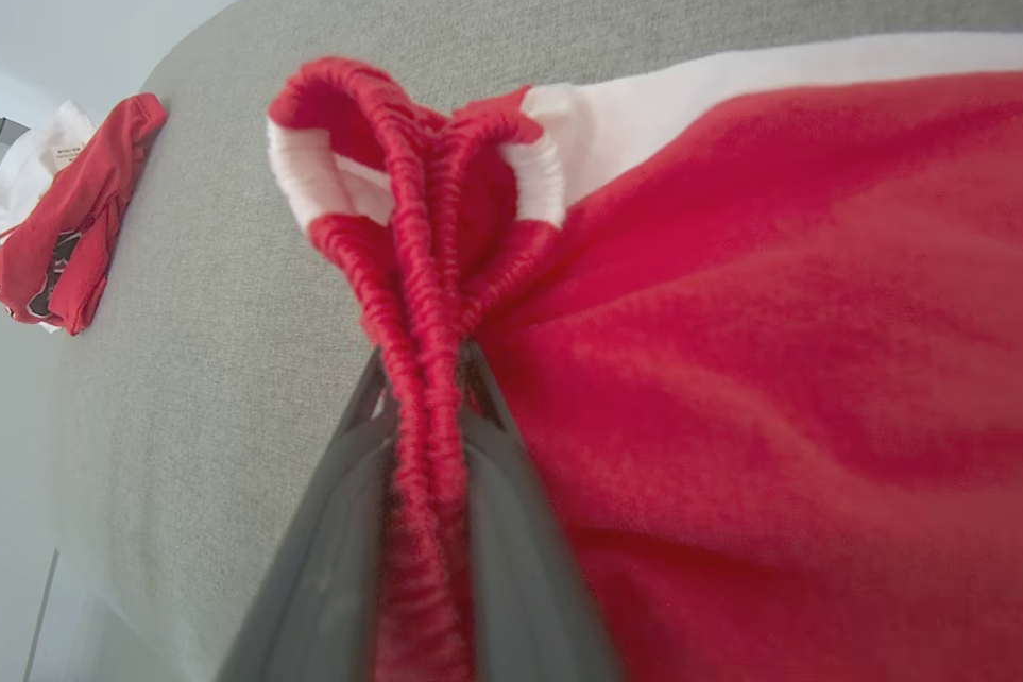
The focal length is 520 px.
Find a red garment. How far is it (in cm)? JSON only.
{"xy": [49, 263], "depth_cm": 40.1}
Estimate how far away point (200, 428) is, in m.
0.28
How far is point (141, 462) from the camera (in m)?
0.32
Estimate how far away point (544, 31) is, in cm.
18.4
